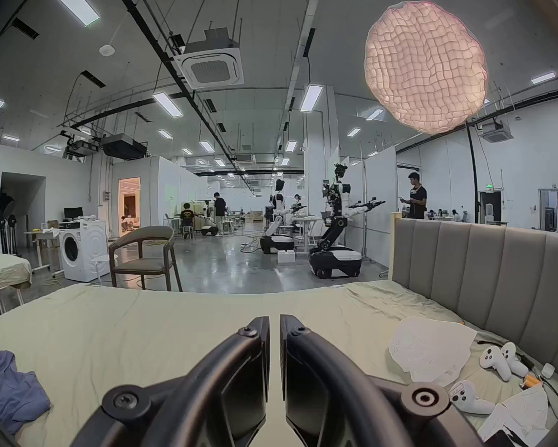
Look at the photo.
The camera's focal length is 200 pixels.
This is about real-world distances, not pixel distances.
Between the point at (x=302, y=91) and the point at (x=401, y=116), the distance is 6.2 m.
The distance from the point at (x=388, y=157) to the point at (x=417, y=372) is 2.9 m.
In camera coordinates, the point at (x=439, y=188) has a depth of 7.3 m.
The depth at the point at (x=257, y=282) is 2.5 m.
